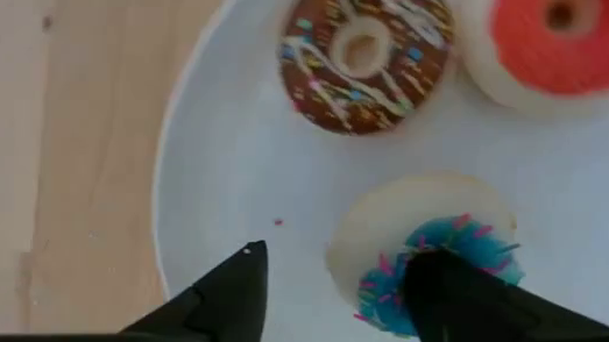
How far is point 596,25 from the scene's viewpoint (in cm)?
9.0

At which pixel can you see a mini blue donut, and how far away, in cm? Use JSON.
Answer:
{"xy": [451, 233], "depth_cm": 8.7}

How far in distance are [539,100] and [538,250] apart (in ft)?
0.172

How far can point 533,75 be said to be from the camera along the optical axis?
0.092m

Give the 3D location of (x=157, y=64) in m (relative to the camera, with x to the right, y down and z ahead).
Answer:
(-0.050, -0.037, 0.129)

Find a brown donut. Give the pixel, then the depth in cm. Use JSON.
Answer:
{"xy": [365, 47], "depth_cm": 10.1}

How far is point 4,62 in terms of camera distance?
137 mm

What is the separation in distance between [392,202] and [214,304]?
48 mm

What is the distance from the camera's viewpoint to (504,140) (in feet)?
0.373

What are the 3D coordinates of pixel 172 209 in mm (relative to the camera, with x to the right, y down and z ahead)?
(-43, 13, 123)

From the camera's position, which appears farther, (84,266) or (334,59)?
(84,266)

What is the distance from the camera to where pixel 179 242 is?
0.418 feet

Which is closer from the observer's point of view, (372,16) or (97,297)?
(372,16)

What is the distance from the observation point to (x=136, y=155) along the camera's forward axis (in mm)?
138

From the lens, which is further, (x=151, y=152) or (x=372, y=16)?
(x=151, y=152)

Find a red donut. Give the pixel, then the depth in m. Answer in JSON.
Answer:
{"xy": [561, 30], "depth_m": 0.092}

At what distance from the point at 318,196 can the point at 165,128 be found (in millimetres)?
52

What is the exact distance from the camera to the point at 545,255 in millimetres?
121

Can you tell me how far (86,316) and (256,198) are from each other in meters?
0.102

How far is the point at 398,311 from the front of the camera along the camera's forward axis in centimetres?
9.6
